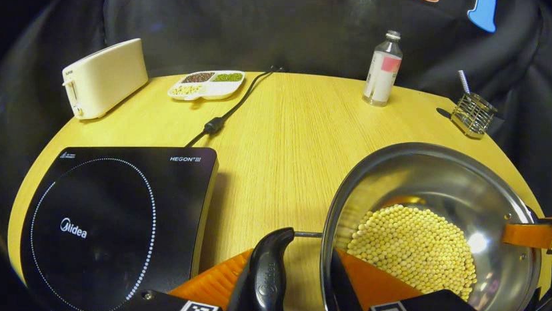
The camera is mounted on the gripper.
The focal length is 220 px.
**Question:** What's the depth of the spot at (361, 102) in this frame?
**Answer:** Approximately 40.0 cm

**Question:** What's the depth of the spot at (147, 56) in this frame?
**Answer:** Approximately 52.0 cm

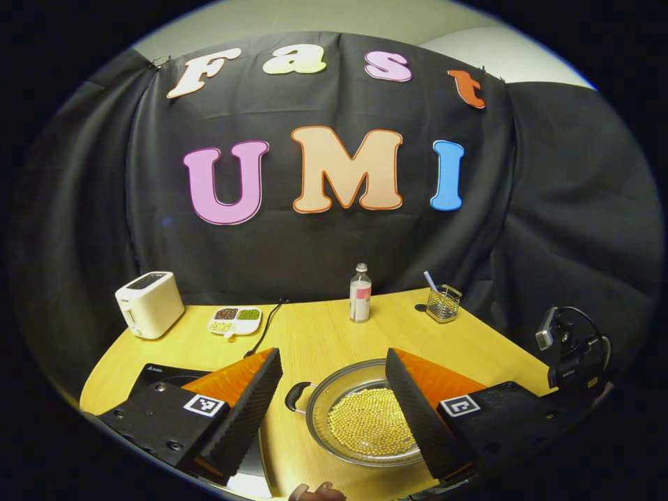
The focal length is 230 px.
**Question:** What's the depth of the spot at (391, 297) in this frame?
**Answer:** Approximately 72.7 cm

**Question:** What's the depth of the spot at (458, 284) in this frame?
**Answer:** Approximately 78.1 cm

